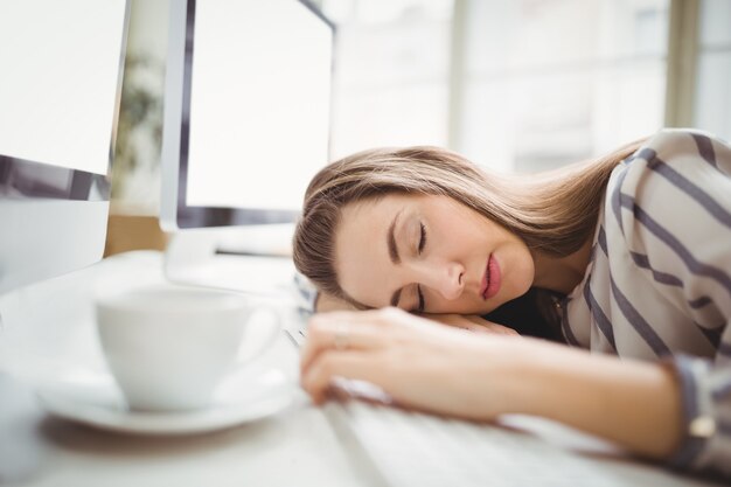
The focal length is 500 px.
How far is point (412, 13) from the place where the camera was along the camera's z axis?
256 cm

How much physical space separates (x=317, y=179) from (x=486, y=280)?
13.2 inches

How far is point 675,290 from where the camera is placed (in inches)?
19.8

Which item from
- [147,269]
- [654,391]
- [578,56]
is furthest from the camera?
[578,56]

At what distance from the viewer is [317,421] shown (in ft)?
1.10

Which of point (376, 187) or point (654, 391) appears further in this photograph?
point (376, 187)

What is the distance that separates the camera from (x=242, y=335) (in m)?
0.31

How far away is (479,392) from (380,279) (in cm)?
39

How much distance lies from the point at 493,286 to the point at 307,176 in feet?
1.66

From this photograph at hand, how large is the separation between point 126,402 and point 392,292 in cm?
43

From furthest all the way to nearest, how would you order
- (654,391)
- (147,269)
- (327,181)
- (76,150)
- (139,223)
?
(139,223) → (147,269) → (327,181) → (76,150) → (654,391)

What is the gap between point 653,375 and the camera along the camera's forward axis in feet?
0.95

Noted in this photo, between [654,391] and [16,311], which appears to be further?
[16,311]

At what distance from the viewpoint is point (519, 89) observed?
7.77 ft

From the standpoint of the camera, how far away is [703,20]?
2.01 metres

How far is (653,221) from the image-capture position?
0.51m

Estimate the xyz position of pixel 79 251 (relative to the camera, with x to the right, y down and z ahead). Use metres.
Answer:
(-0.36, 0.01, 0.62)

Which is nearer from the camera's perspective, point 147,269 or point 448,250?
point 448,250

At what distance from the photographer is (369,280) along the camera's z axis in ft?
2.32

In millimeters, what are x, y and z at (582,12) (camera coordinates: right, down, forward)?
(996, -1063, 2285)

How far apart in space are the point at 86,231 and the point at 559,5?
2383 mm

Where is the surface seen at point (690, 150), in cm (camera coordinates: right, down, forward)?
(34, -10, 52)

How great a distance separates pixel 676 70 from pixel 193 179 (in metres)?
2.14
